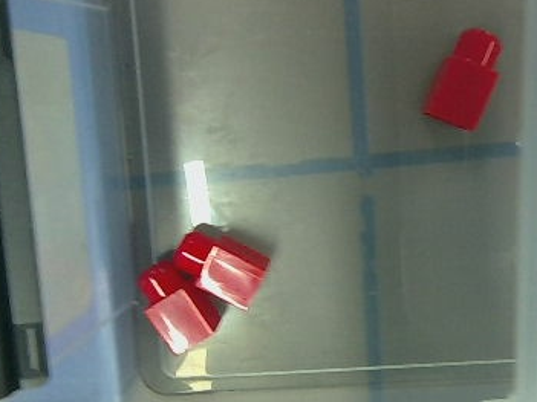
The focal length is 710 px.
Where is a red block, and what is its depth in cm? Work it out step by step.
Position in the image: (467, 78)
Opposite edges: (448, 123), (486, 31)
Size in the image = sqrt((486 - 448)^2 + (123 - 31)^2) = 100 px
Actual size ≈ 5.8 cm
Depth = focal length * actual size / size in the image = 710 * 5.8 / 100 = 41.2 cm
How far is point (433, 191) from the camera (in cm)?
47.0
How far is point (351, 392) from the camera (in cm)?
50.1
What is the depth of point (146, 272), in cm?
45.2
